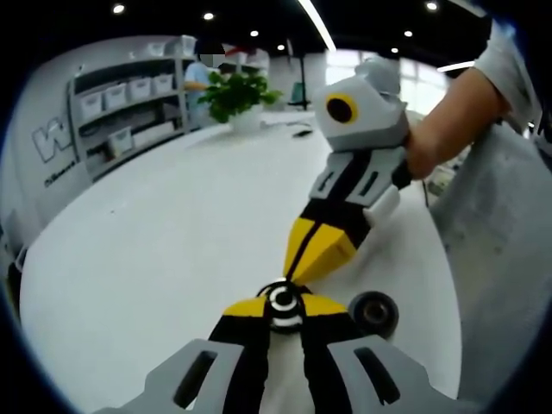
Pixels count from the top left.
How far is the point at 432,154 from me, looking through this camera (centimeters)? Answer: 13.0 centimeters
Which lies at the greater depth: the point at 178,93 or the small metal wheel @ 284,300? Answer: The point at 178,93
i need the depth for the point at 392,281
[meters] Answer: 0.140 meters
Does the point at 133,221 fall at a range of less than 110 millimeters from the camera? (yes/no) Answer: No
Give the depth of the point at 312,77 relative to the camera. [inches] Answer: 143.7 inches
